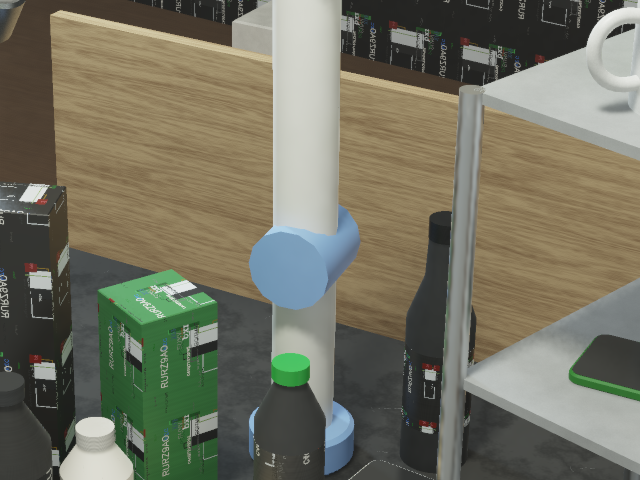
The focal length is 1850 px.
The distance from the camera to the bottle seen at x=289, y=425 comes out to 1.44 m.
The camera is separated from the point at x=462, y=349 by 1.30 m.
The estimated distance from the bottle seen at x=289, y=425 to the point at x=462, y=349 is 0.20 m.
In this image, the depth of the point at x=437, y=358 is roughly 1.56 m.
In this image, the depth of the point at x=392, y=7 is roughly 4.76 m.
Measured from the camera, the farther of the point at x=57, y=394 and the point at x=167, y=183 is the point at x=167, y=183.
The real-world distance between the point at x=57, y=394 and the point at x=579, y=341 is approximately 0.42 m.
